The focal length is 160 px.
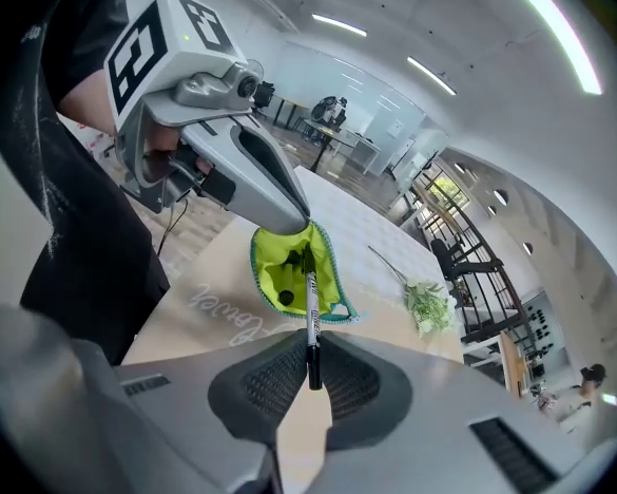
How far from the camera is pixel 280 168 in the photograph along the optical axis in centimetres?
12.3

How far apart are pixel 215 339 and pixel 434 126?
6.42m

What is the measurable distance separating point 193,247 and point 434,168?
6189 mm

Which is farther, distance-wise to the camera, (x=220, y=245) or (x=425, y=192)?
(x=425, y=192)

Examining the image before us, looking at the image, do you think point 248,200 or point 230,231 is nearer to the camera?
point 248,200

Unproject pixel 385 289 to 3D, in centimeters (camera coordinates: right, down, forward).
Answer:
(20.1, 11.1, 38.3)

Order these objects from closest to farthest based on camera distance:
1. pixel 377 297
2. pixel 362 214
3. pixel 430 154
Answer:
pixel 377 297 → pixel 362 214 → pixel 430 154

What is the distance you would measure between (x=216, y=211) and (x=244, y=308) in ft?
5.00

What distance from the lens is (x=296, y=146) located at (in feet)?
11.09

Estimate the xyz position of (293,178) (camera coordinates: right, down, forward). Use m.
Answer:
(-0.013, -0.057, 0.128)

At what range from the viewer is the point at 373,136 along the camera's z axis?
395.9 cm

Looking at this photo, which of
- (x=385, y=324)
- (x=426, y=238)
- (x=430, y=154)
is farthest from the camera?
(x=430, y=154)

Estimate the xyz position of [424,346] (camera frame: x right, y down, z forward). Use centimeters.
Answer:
(30.3, 26.0, 31.6)

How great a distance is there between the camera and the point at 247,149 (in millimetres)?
119

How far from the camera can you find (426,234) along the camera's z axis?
3205 millimetres

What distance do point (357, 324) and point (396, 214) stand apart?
3.72 m

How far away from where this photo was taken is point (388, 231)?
599mm

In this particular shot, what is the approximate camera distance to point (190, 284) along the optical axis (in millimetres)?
209

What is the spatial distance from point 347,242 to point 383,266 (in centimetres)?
13.2

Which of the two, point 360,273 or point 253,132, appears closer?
point 253,132

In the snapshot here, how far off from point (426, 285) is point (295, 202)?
436 mm

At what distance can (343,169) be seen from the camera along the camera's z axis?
3.66 m

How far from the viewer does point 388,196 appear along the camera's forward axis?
12.874 feet
